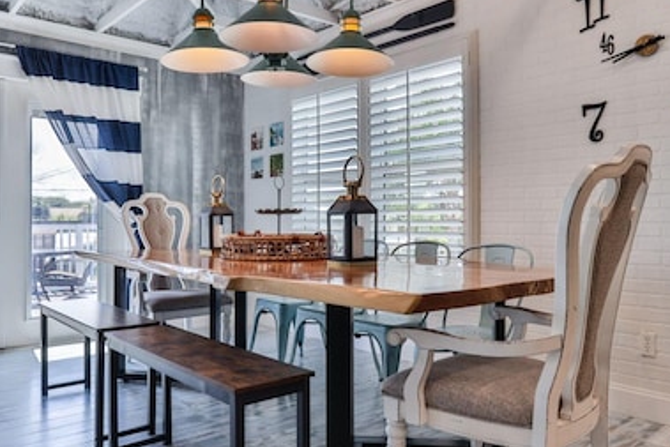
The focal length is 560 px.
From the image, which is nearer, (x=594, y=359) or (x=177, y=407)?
(x=594, y=359)

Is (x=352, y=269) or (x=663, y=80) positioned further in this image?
(x=663, y=80)

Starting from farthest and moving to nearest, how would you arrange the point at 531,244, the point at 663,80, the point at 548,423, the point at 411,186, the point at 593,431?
the point at 411,186 → the point at 531,244 → the point at 663,80 → the point at 593,431 → the point at 548,423

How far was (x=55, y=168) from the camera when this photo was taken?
4401 millimetres

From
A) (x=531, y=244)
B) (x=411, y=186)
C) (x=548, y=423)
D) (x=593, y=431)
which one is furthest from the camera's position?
(x=411, y=186)

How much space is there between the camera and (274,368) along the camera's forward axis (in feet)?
6.00

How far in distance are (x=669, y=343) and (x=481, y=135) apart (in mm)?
1533

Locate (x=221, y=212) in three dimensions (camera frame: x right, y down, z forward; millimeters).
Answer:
(-618, -59, 3059)

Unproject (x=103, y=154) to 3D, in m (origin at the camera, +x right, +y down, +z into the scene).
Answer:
(-1.84, -0.55, 4.44)

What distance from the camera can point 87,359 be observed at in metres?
3.17

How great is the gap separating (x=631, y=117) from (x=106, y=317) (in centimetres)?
277

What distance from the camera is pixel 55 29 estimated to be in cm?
426

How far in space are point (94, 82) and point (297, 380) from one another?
3629 millimetres

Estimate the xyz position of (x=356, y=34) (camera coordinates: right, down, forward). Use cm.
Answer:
(9, -83, 245)

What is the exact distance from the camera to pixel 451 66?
145 inches

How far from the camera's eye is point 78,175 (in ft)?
14.8

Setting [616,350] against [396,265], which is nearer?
[396,265]

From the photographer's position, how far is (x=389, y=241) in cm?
412

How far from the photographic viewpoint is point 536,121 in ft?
10.7

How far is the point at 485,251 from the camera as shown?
3.11 m

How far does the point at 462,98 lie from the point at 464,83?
9cm

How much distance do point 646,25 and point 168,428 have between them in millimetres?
2943

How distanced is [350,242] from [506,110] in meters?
1.78
